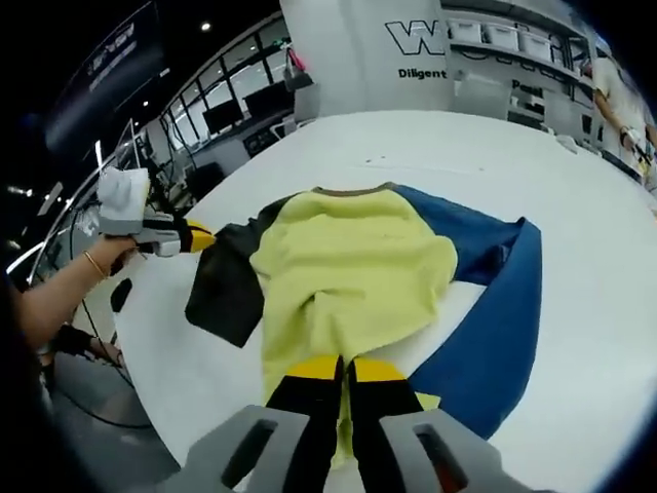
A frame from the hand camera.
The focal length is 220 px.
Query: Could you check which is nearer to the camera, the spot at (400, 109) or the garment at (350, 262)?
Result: The garment at (350, 262) is closer.
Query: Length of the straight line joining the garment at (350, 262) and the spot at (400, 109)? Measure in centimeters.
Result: My estimate is 257.6 cm.
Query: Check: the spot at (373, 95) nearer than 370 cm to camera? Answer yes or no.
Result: yes
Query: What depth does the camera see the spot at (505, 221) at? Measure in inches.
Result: That's 9.0 in.
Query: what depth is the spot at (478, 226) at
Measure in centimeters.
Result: 21.9 cm, roughly.
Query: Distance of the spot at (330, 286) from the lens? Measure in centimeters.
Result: The depth is 18.8 cm.
